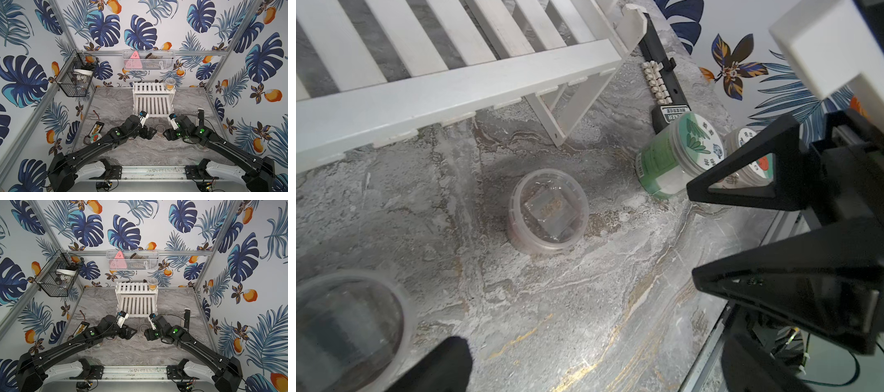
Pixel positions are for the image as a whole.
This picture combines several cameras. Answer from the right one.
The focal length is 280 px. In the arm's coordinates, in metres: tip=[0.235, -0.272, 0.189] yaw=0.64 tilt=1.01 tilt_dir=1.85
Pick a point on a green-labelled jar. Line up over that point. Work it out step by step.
Green-labelled jar: pixel (674, 156)
Where the gripper would land: (495, 344)
Offset right in the image ≈ 0.164 m
Offset up in the image ≈ 0.188 m
Image right, in the arm's axes = (cos(yaw), sin(yaw)) = (cos(0.64), sin(0.64)) = (0.802, 0.597)
Image up, in the arm's axes = (-sin(yaw), cos(yaw)) = (-0.597, 0.802)
Move = offset right × image right + offset up × image up = 0.164 × (0.802, 0.597) + 0.188 × (-0.597, 0.802) = (0.019, 0.249) m
Goal = tip + move = (0.235, -0.272) + (0.019, 0.249) = (0.254, -0.023) m
Length of the move = √(0.019² + 0.249²) = 0.250 m
Lined up already (within 0.02 m)? 0.250 ≥ 0.02, so no
